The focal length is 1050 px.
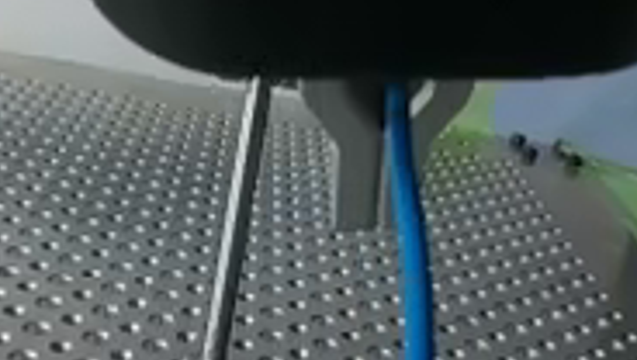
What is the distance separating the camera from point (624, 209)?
0.617 metres

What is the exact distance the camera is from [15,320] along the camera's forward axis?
0.355 metres

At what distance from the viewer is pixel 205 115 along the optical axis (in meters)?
0.631

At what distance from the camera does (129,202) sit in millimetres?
478

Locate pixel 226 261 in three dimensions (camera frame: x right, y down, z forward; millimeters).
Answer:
(-28, 25, 322)

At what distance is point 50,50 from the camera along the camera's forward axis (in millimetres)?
1129

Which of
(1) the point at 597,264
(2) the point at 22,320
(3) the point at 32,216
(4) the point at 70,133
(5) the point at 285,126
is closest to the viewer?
(2) the point at 22,320

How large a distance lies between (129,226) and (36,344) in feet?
0.377

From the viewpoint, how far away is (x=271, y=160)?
1.886 feet

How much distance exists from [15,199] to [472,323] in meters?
0.202

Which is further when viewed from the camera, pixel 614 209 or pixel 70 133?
pixel 614 209

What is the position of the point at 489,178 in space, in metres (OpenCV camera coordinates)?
(0.102, -0.001, 0.627)

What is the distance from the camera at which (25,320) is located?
1.168 ft

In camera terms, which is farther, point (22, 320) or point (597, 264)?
point (597, 264)

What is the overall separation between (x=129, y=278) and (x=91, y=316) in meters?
0.036

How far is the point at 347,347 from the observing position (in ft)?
1.255

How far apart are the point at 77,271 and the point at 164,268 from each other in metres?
0.035

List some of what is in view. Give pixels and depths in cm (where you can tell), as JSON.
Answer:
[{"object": "thin post", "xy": [230, 244], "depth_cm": 32.0}, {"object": "blue cable", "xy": [410, 330]}]
